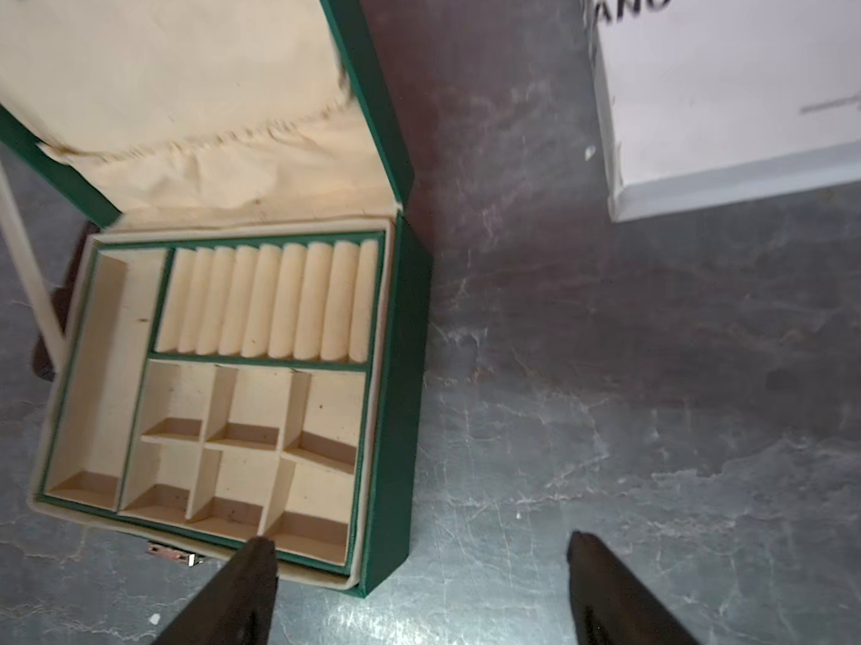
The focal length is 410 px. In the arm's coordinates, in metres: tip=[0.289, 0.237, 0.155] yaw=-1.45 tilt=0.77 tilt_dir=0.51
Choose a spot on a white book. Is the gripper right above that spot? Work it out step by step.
White book: pixel (781, 77)
Where the gripper would land: (507, 487)
Gap right in the image ≈ 0.135 m
Gap up in the image ≈ 0.173 m
Image right, in the arm's axes = (cos(yaw), sin(yaw)) = (cos(-1.45), sin(-1.45)) = (0.121, -0.993)
Image up, in the arm's axes = (-sin(yaw), cos(yaw)) = (0.993, 0.121)
Move = gap right × image right + gap up × image up = 0.135 × (0.121, -0.993) + 0.173 × (0.993, 0.121) = (0.188, -0.113) m
New position = tip + move = (0.289, 0.237) + (0.188, -0.113) = (0.477, 0.124) m
Length of the move = √(0.188² + (-0.113)²) = 0.219 m
Lined up (within 0.02 m)? 0.219 ≥ 0.02, so no
